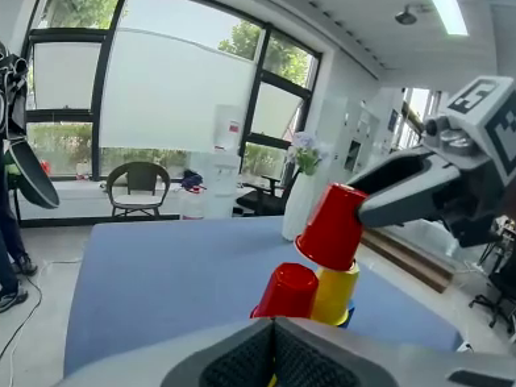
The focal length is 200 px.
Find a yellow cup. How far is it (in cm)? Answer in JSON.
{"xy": [335, 292], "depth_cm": 23.7}
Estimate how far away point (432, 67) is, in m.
2.046
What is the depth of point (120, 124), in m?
1.647
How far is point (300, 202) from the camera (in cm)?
58.0
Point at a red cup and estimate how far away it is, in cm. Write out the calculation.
Position in the image: (329, 241)
Endpoints: (318, 265), (350, 187)
Span in the image = sqrt((350 - 318)^2 + (265 - 187)^2) = 84 px
True span: about 8.4 cm
Distance from the camera = focal length * true span / span in the image = 200 * 8.4 / 84 = 20.0 cm
